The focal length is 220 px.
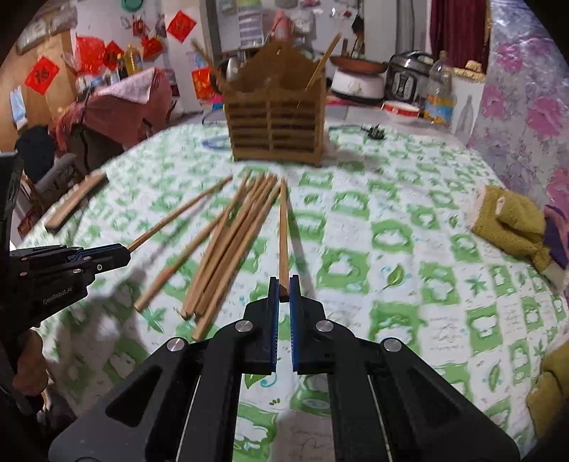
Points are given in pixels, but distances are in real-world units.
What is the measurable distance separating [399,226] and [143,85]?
1971 mm

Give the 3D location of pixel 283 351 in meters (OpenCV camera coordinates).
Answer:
(-0.001, 0.082, 0.128)

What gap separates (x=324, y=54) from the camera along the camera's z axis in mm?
195

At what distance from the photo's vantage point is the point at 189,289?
0.535 ft

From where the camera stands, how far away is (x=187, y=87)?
6.727 ft

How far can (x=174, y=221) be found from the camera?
0.769 feet

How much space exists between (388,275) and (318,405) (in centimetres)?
11.6

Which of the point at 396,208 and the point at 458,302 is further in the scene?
the point at 396,208

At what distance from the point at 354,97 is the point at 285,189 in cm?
68.7

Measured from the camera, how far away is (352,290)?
0.16 metres

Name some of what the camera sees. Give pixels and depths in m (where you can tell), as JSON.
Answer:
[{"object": "plug", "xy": [377, 133], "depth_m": 0.409}, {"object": "yellow-brown plush cloth", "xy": [512, 220]}, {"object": "holder", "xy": [276, 124], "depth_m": 0.291}]

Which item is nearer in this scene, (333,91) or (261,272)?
(261,272)

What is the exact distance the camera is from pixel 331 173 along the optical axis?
0.29 metres

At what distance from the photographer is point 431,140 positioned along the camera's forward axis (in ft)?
1.40

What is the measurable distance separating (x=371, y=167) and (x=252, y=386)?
12.33 inches

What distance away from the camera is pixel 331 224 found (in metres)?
0.22

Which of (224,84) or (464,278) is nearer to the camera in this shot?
(464,278)

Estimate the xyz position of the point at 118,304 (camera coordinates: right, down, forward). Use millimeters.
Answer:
(-150, 70, 147)
